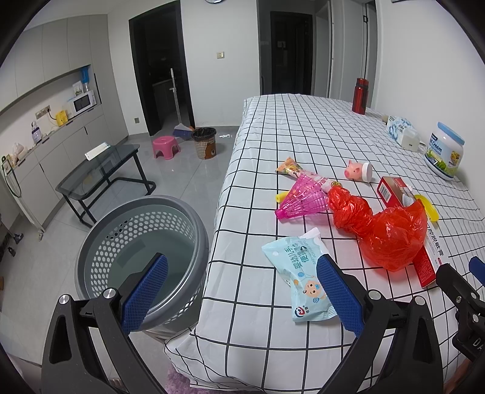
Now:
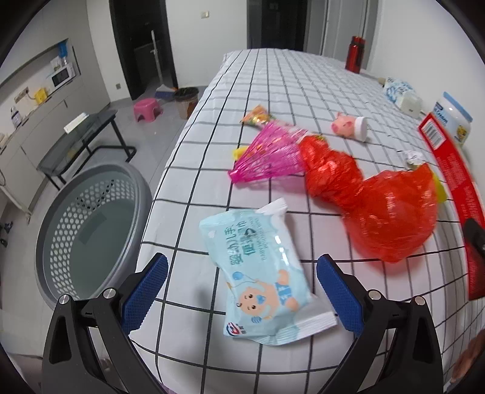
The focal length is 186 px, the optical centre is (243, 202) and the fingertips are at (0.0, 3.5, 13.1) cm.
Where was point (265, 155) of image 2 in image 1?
[302, 199]
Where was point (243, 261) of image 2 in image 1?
[302, 265]
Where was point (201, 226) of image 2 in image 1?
[263, 249]
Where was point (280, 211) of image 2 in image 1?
[317, 235]
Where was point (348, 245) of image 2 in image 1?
[360, 258]
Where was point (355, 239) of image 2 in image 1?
[365, 254]
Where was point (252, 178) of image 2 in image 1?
[292, 216]
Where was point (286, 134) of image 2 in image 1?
[315, 183]
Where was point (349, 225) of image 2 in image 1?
[362, 246]
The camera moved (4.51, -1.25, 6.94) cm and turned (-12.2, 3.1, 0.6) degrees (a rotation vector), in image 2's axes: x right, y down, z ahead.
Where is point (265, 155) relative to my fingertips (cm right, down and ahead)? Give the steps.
Match in image 1: (302, 199)
Lens distortion: too large to triangulate
Estimated depth: about 17.0 cm
Right of the camera: about 2.1 cm
Down from the camera: about -4.5 cm
From the fingertips = (right, down, depth) - fingertips = (2.1, -4.5, 17.0) - (0.0, 3.5, 13.1) = (2.1, -8.0, 3.9) cm
Between the fingers? no
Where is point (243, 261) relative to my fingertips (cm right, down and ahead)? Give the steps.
Match in image 1: (302, 265)
Lens distortion: too large to triangulate
Estimated depth: about 11.3 cm
Right of the camera = (x - centre x) * depth / focal length = (243 - 243) * 11.3 / 186 = 0.0 cm
Down from the camera = (y - centre y) * depth / focal length = (261 - 202) * 11.3 / 186 = 3.6 cm
From the fingertips = (right, down, depth) - fingertips = (0.0, 3.6, 11.3) - (0.0, 3.5, 13.1) = (0.0, 0.1, -1.8) cm
Between the fingers? yes
